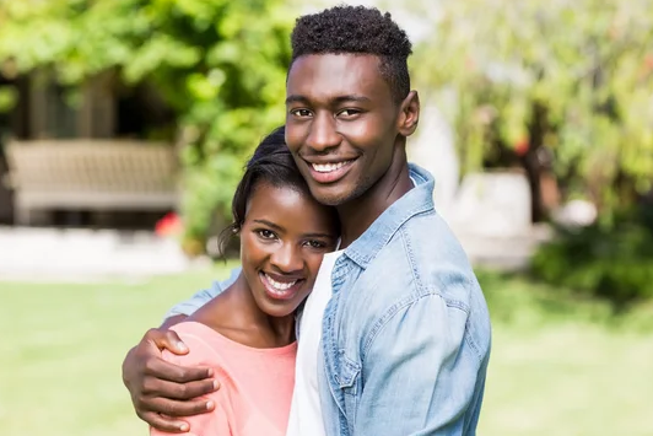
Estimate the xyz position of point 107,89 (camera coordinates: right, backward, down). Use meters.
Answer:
(-3.23, -13.87, -1.90)

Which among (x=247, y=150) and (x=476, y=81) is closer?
(x=476, y=81)

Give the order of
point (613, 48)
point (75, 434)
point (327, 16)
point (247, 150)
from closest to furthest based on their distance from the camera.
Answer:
point (327, 16) < point (75, 434) < point (613, 48) < point (247, 150)

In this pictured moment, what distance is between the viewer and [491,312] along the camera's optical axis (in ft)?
31.6

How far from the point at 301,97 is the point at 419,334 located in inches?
18.0

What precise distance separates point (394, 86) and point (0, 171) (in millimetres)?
16546

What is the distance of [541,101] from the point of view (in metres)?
8.93

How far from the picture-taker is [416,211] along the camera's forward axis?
5.42 feet

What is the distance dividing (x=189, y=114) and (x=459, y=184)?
3453 millimetres

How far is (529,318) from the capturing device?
9.47 metres

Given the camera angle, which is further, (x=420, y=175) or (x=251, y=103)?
(x=251, y=103)

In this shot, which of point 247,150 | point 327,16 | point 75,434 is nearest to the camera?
point 327,16

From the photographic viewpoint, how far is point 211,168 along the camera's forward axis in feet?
37.4

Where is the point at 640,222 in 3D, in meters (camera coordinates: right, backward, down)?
(3.99, -12.07, 0.06)

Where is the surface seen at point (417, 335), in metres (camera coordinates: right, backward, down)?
(0.14, -1.46, 0.18)

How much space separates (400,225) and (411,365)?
0.28m

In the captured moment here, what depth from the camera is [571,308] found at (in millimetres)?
10036

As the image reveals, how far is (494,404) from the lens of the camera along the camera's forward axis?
6315 mm

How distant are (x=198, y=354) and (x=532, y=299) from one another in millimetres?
9121

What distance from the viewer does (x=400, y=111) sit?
1.66 meters

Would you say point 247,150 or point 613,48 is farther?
point 247,150

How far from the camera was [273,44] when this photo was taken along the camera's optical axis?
1133cm

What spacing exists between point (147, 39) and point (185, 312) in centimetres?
1019
